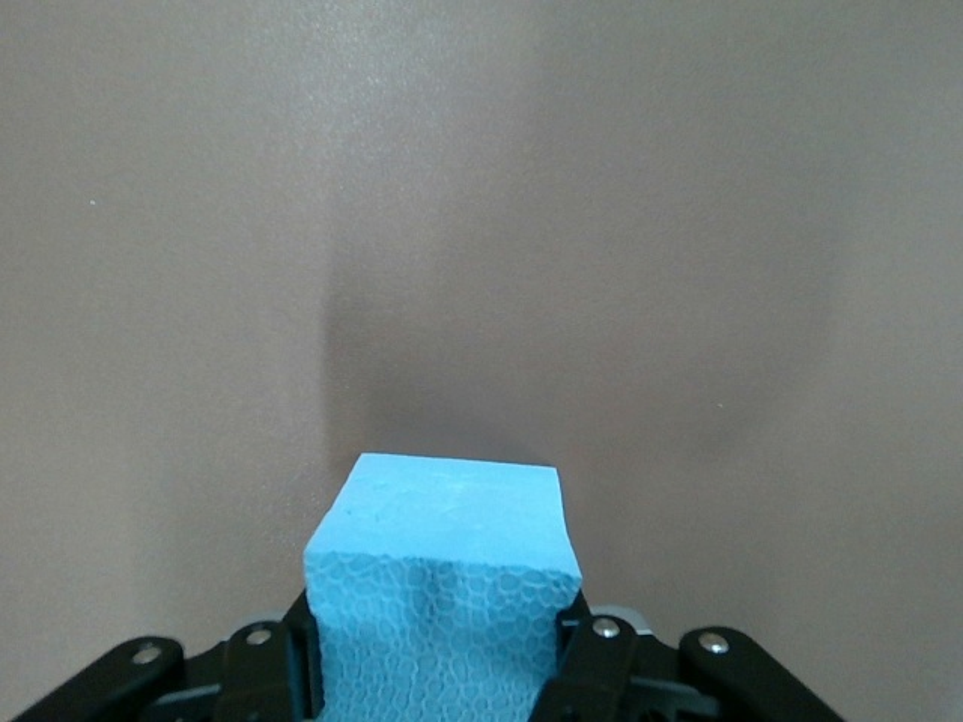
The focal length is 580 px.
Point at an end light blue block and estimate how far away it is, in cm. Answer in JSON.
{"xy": [443, 567], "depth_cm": 11.8}
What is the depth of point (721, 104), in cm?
16.0
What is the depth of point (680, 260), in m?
0.168
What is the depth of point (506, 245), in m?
0.167
